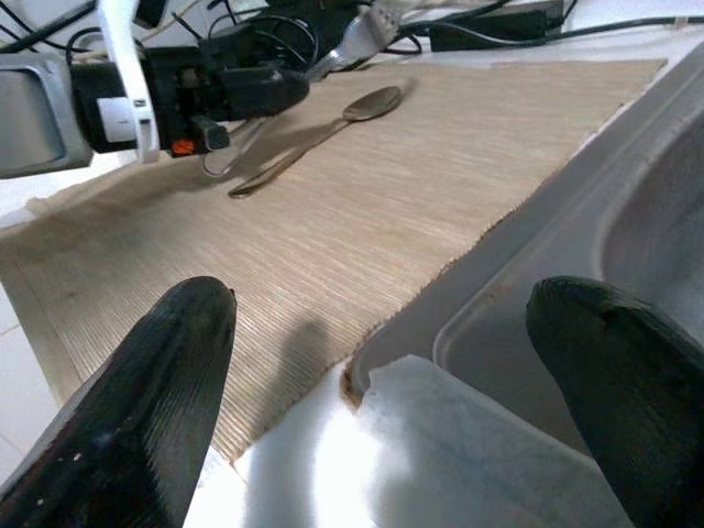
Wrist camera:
Depth to point x=239, y=252, please. Give it in cm.
21.4cm
At what distance from the camera does point x=615, y=222 appear? Give it in cm.
18.7cm
Given point x=372, y=204 and point x=638, y=356, return the one farther from the camera.
point x=372, y=204
Which one is more in the foreground, point x=339, y=185 or point x=458, y=474?
point x=458, y=474
Give the depth of point x=37, y=201 relative to the camera. Give it in cm.
36.2cm
